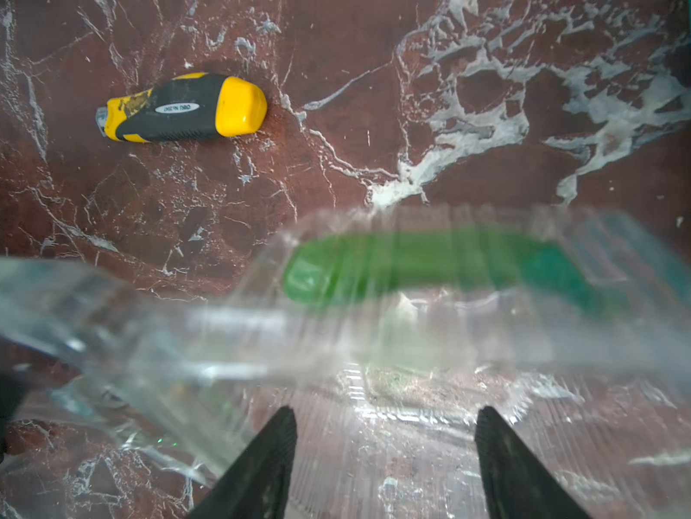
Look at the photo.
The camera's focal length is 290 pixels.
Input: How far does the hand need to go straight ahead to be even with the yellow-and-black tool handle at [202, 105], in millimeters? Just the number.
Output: 137
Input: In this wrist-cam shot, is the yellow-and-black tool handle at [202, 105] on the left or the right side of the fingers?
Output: left
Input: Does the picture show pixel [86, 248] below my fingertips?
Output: no
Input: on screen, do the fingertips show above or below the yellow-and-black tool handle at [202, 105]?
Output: below
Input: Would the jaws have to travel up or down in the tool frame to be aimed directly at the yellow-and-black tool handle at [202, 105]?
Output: up
